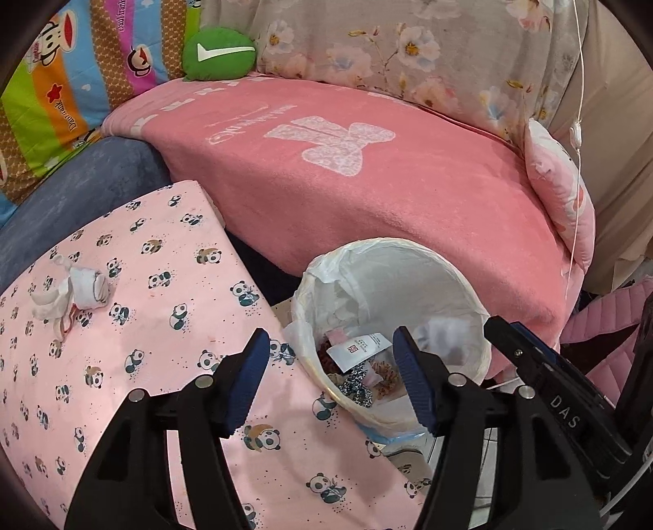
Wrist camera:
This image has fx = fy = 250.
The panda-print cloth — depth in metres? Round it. 0.23
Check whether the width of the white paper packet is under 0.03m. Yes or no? no
